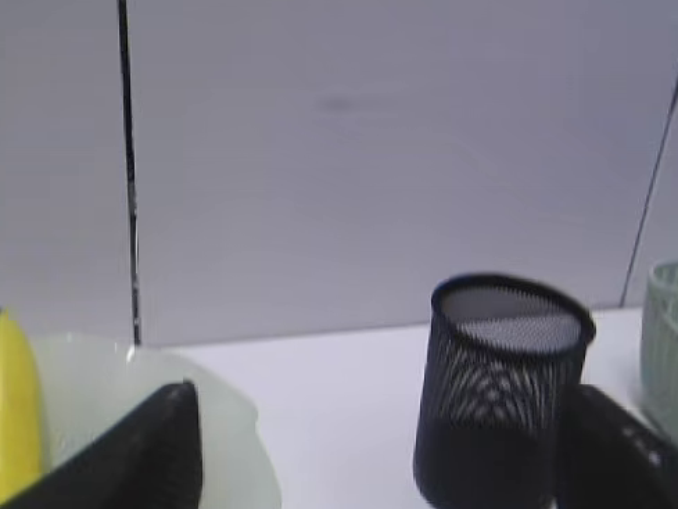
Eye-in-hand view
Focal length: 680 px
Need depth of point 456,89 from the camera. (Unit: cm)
45.3cm

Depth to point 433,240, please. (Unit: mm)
499mm

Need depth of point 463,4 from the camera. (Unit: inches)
16.9in

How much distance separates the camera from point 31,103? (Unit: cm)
38.8cm

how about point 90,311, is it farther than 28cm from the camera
Yes

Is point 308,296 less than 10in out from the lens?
No

